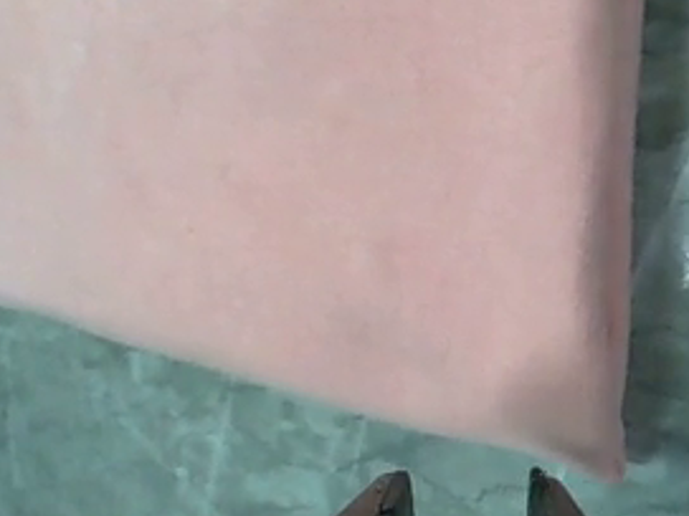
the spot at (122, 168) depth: 0.201m
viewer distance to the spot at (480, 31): 0.141m
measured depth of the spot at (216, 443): 0.233m
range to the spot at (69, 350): 0.262m
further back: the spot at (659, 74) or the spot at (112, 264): the spot at (112, 264)
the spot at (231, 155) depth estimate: 0.181m
